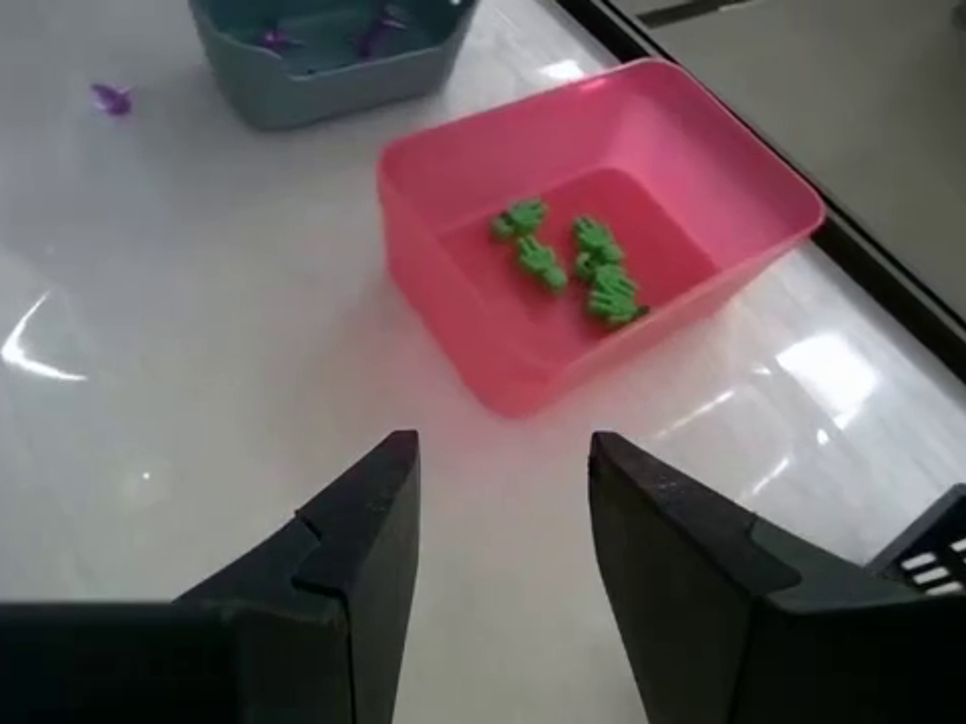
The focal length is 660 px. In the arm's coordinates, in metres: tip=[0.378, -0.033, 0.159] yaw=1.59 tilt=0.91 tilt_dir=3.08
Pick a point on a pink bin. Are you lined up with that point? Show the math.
Pink bin: at (622, 224)
Going straight down, the gripper lands at: (438, 629)
Gap right in the image ~ 0.100 m
Gap up in the image ~ 0.216 m
Image right, in the arm's axes = (cos(yaw), sin(yaw)) = (cos(1.59), sin(1.59)) = (-0.019, 1.000)
Image up, in the arm's axes = (-sin(yaw), cos(yaw)) = (-1.000, -0.019)
Move = gap right * image right + gap up * image up = 0.100 * (-0.019, 1.000) + 0.216 * (-1.000, -0.019) = (-0.218, 0.096) m
New position = tip + move = (0.378, -0.033) + (-0.218, 0.096) = (0.160, 0.063) m
Distance to move = sqrt((-0.218)**2 + 0.096**2) = 0.238 m
Lined up (within 0.02 m)? 0.238 >= 0.02, so no
